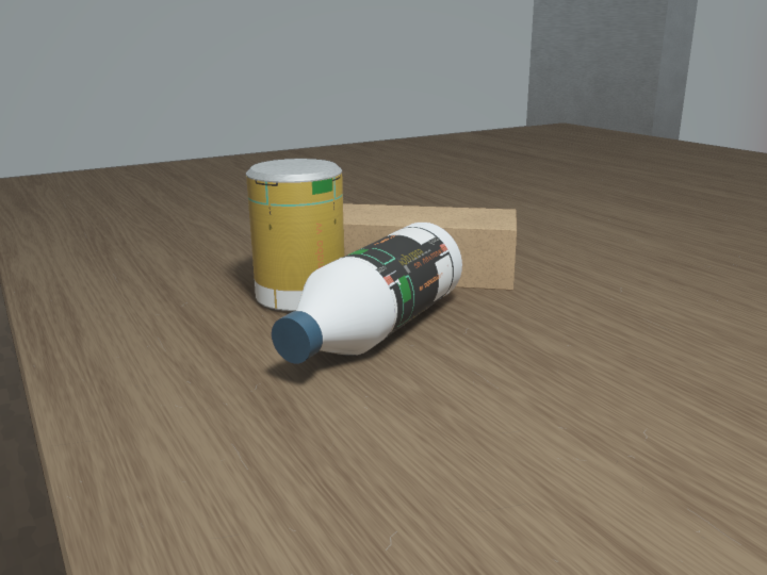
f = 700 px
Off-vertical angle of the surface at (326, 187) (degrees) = 0 deg
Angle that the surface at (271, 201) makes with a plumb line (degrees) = 0 deg
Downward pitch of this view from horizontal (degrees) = 21 deg
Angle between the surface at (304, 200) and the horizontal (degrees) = 90 deg
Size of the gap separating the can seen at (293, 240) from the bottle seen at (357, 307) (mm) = 20mm
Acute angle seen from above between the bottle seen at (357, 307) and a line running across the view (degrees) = 59 deg
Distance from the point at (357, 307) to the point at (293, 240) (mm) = 107mm
